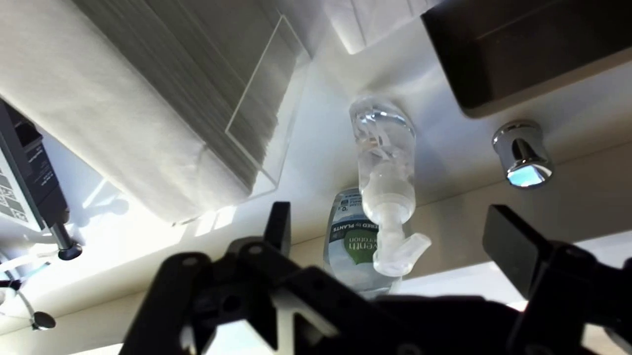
Question: The point @ <387, 157> — depth?
Answer: 32 cm.

Question: What's the depth of the soap bottle @ <353, 246> in this frame?
Answer: 39 cm.

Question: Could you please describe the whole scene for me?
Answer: A black gripper reaches in from the bottom of the view over a pale countertop, where a clear bottle with a white pump stands beside a bottle with a dark blue and green label. A dark recessed basin and a shiny chrome fitting are on the right. On the left are a whitish sheet-like surface, a grey striped area and a clear flat panel, with a dark device at the edge.

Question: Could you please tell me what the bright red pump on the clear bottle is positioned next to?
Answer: The pump on the clear bottle is white rather than red, and it is next to a bottle with a dark blue and green label.

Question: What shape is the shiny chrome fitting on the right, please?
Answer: Roughly cylindrical

Question: Which is the far one, the chrome cap @ <522, 152> or pixel <154, 108>?
Answer: The chrome cap @ <522, 152>.

